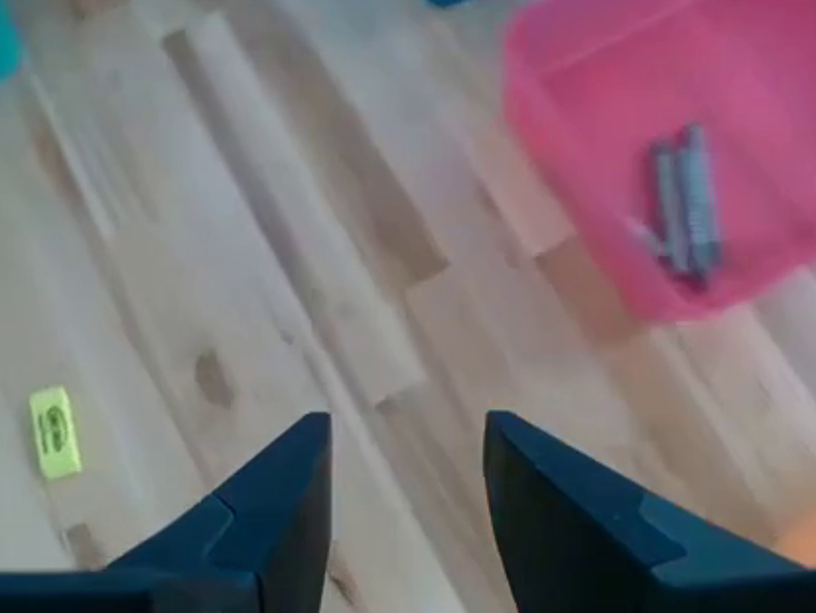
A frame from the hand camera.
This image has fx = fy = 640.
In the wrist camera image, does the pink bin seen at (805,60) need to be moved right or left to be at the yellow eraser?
left
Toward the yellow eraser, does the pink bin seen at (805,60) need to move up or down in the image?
down
